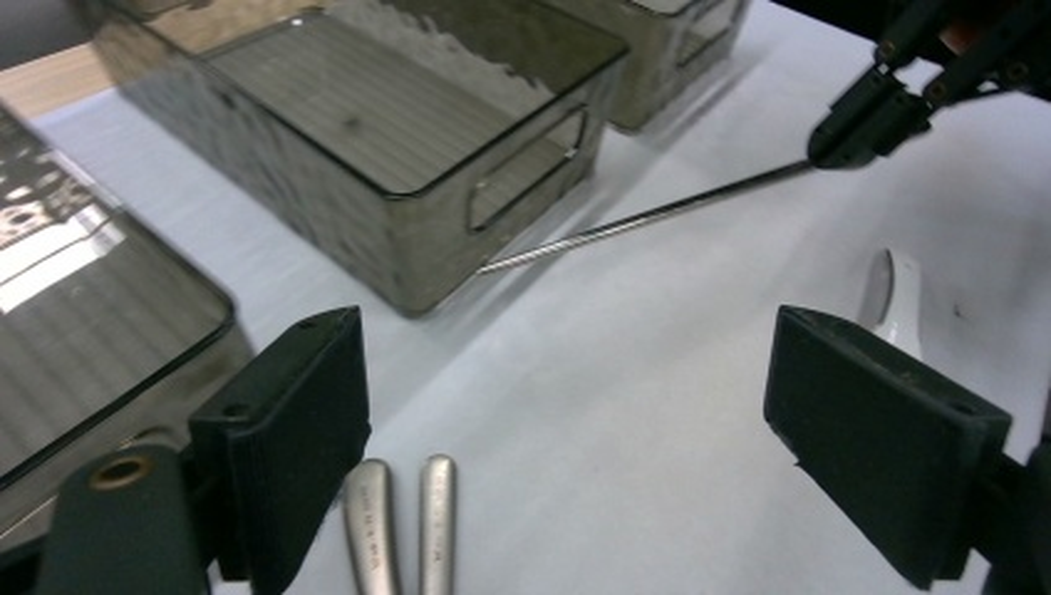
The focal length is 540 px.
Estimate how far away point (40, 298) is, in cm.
22.9
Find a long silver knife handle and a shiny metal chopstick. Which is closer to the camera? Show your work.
Long silver knife handle: at (365, 494), depth ≈ 19.5 cm
Shiny metal chopstick: at (558, 244), depth ≈ 27.8 cm
Comparison: 19.5 < 27.8
Answer: long silver knife handle
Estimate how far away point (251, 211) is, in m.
0.272
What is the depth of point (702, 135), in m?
0.347
